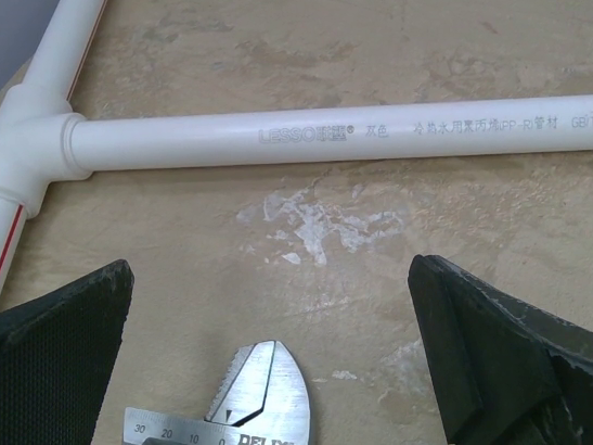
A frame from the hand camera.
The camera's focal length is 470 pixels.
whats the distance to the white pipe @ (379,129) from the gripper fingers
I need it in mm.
92 mm.
